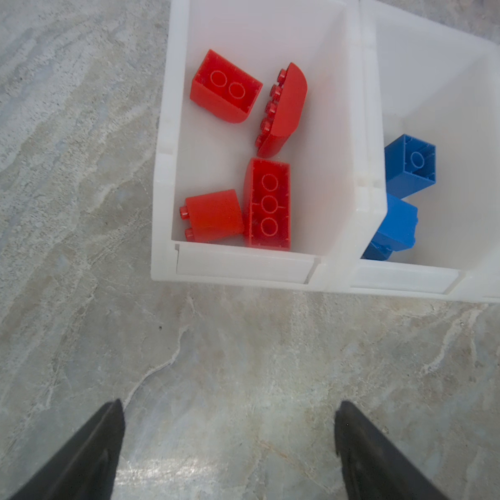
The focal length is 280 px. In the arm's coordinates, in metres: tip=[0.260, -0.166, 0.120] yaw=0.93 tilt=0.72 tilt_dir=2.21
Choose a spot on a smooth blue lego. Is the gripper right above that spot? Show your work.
Smooth blue lego: pixel (408, 153)
Where the gripper would land: (193, 363)
Gap right in the picture ≈ 0.164 m
Gap up in the picture ≈ 0.150 m
Picture right, in the arm's axes = (cos(yaw), sin(yaw)) = (cos(0.93), sin(0.93)) = (0.598, 0.802)
Picture up, in the arm's axes = (-sin(yaw), cos(yaw)) = (-0.802, 0.598)
Move = gap right * picture right + gap up * picture up = 0.164 * (0.598, 0.802) + 0.150 * (-0.802, 0.598) = (-0.022, 0.221) m
New position = tip + move = (0.260, -0.166) + (-0.022, 0.221) = (0.238, 0.055) m
Distance to move = sqrt((-0.022)^2 + 0.221^2) = 0.222 m
Lined up (within 0.02 m)? 0.222 >= 0.02, so no
